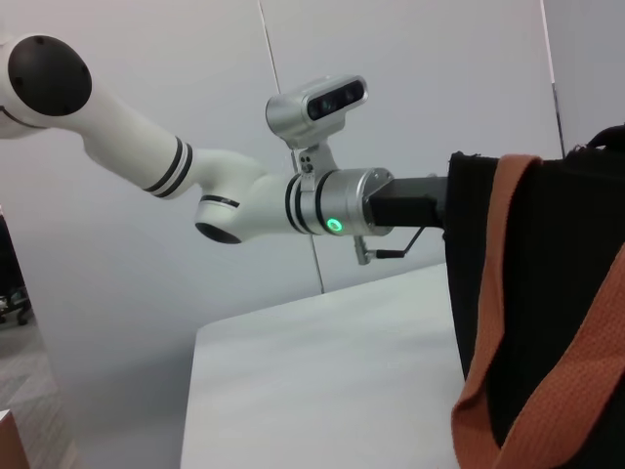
How far into the scene is the spot at <224, 308>, counting from the camera? Tell me briefly.
Answer: It's roughly 85 cm from the lens.
So how far away from us is the spot at <284, 316> in this picture? Tell me briefly.
Answer: The spot at <284, 316> sits about 80 cm away.
So how far away from us is the spot at <391, 421> in this picture? Tell me briefly.
Answer: Estimated at 48 cm.
Camera distance of the spot at <541, 138>? Tell me briefly.
Answer: Estimated at 89 cm.
Need depth of the spot at <574, 206> from the camera. Tell me briefly.
Answer: Maybe 28 cm.
